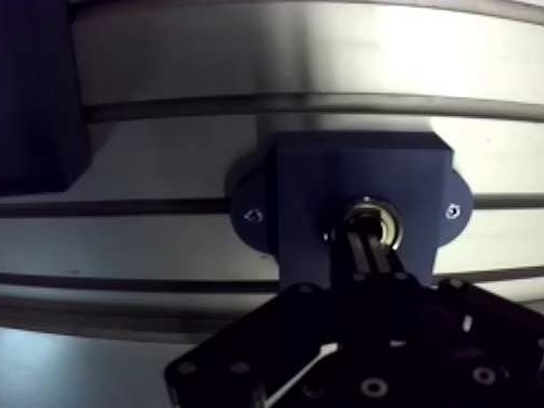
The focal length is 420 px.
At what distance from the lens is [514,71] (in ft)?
0.549

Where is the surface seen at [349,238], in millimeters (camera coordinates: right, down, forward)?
(31, 14, 167)

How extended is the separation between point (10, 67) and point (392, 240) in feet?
0.648

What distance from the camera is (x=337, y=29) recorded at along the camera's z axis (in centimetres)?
16.4

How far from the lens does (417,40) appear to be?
16.4 centimetres

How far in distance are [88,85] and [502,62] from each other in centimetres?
19.4

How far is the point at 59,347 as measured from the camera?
0.239 metres

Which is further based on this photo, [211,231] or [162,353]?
[162,353]

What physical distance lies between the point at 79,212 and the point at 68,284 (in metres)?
0.055

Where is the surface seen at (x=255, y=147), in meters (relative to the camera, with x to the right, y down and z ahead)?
(-0.007, -0.026, 0.190)

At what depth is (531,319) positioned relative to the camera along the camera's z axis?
105mm

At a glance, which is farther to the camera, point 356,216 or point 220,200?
point 220,200

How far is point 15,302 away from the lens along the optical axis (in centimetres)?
24.0

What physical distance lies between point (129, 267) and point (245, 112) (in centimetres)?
10.9

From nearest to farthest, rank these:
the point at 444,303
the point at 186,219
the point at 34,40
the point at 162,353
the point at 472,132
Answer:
the point at 444,303
the point at 34,40
the point at 472,132
the point at 186,219
the point at 162,353

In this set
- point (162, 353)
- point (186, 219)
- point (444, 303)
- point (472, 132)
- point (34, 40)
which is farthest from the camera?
point (162, 353)

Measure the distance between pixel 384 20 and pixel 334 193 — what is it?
0.078m

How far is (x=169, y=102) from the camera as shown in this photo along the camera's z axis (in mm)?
186

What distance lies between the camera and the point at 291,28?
165mm

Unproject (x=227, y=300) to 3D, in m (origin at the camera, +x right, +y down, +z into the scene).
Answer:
(-0.025, 0.054, 0.231)

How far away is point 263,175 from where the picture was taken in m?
0.186

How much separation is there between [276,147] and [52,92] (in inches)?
3.90

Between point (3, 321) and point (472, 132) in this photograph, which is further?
point (3, 321)
